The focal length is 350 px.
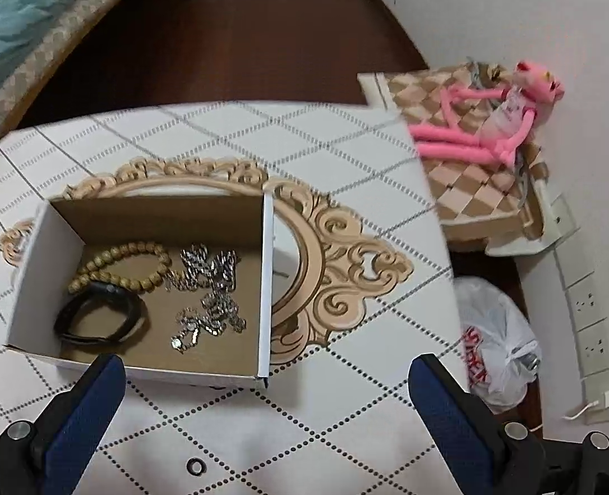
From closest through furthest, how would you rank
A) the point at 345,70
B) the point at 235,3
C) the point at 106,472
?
the point at 106,472
the point at 345,70
the point at 235,3

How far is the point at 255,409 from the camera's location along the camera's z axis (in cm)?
22.3

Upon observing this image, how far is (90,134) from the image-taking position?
340mm

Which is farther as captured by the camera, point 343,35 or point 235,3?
point 235,3

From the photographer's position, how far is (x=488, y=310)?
606 millimetres

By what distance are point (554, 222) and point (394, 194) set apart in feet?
1.593

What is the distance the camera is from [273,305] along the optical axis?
26.2 centimetres

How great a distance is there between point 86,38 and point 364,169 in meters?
1.808

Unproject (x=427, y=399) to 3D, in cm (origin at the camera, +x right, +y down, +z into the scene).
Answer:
(3.8, 4.5, 9.3)

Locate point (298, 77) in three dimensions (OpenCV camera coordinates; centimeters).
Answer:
(-1.0, -61.0, 113.7)

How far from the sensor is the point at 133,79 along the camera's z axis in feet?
3.571

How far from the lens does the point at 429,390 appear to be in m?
0.092

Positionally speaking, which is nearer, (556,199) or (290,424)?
(290,424)

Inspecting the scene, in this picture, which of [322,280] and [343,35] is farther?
[343,35]

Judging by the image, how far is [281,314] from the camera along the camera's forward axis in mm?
259

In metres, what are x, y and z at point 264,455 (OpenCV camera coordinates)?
(-0.024, 0.144, 0.208)

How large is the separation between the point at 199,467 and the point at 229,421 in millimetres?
42

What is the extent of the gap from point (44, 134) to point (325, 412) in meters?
0.458

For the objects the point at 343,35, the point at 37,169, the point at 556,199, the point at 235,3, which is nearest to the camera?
the point at 37,169

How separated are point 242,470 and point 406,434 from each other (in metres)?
0.121

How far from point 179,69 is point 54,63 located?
63.7 cm

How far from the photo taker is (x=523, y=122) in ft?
1.792

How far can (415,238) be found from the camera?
0.302 m
